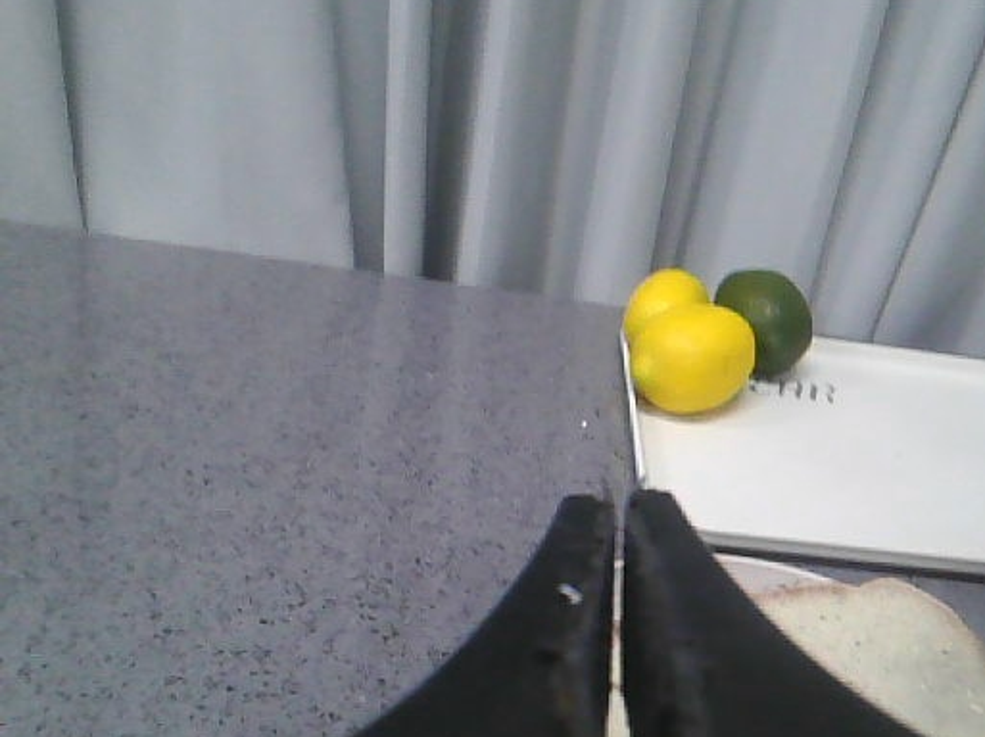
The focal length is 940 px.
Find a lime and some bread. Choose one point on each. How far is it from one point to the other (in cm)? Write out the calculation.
Lime: at (767, 319), depth: about 59.9 cm
Bread: at (903, 655), depth: about 29.8 cm
Offset across the image: about 11.1 cm
Depth offset = 59.9 - 29.8 = 30.1 cm
Total distance = sqrt(offset across the image^2 + depth offset^2) = sqrt(11.1^2 + 30.1^2) = 32.1 cm
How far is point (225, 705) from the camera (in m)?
0.314
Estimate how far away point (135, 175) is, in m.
0.689
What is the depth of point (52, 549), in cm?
37.1
